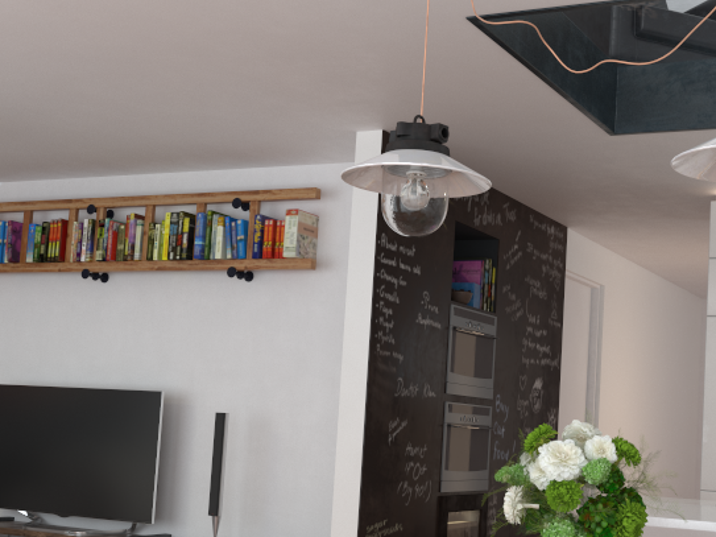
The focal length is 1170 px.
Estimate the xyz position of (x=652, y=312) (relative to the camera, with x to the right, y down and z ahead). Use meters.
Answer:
(2.36, 0.35, 9.22)

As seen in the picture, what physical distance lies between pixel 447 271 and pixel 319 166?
891 mm

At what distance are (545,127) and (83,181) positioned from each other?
309 cm

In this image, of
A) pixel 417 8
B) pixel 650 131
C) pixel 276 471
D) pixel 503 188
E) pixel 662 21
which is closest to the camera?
pixel 417 8

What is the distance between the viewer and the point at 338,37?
422 centimetres

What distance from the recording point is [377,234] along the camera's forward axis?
5376 millimetres

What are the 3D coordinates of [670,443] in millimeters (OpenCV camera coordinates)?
(2650, 1487, 9691)

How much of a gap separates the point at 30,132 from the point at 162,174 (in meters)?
0.92

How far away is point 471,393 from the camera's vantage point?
20.4ft

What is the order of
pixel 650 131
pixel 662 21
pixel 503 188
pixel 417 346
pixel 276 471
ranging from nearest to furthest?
pixel 662 21 < pixel 650 131 < pixel 417 346 < pixel 276 471 < pixel 503 188

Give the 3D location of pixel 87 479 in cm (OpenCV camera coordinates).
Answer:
(-147, 115, 647)

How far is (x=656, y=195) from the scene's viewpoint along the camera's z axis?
21.0 ft

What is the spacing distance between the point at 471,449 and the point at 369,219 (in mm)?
1538

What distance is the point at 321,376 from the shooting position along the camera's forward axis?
238 inches

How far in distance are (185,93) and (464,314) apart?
1.94m

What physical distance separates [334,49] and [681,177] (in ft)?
7.77

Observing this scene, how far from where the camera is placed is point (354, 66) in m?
4.54

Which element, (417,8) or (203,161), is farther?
(203,161)

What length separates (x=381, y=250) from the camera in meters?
5.40

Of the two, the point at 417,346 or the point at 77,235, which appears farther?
the point at 77,235

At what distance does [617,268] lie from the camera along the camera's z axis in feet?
27.8

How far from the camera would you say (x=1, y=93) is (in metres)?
5.33

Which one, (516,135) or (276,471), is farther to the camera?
(276,471)
